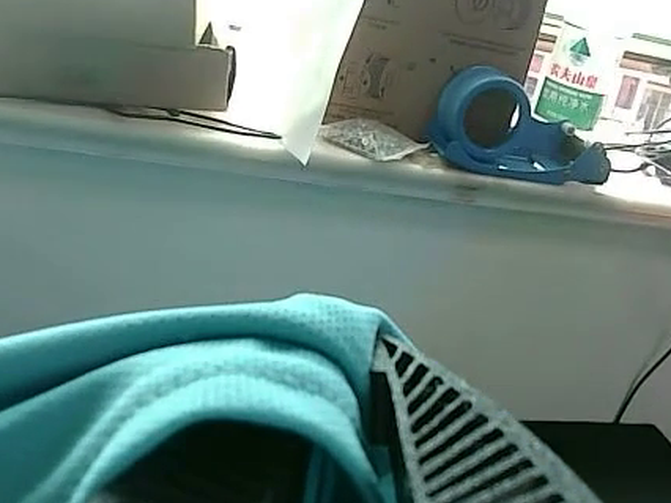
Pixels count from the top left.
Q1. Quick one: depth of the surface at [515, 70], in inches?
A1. 24.3

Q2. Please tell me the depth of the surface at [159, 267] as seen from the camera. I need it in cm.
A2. 60.2

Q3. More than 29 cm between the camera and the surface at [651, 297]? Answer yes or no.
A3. yes

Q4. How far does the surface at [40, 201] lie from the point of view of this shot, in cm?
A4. 56.6

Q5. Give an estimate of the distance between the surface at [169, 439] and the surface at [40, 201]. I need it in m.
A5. 0.513

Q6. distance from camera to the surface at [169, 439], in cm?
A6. 10.1

